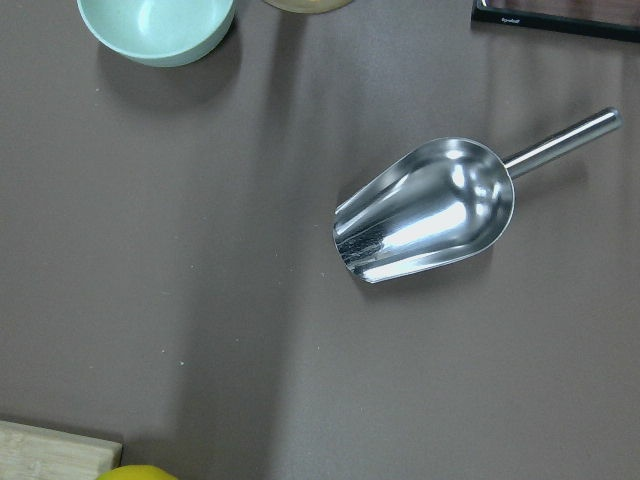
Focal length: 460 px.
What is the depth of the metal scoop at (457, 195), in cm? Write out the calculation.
Real size ≈ 23.8 cm
Endpoints: (340, 254), (618, 115)
Size in pixels = sqrt((618 - 340)^2 + (254 - 115)^2) = 311 px
Depth = focal length * real size / size in pixels = 460 * 23.8 / 311 = 35.2 cm
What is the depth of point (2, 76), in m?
0.433
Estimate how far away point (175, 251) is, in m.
0.408
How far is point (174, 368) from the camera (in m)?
0.397
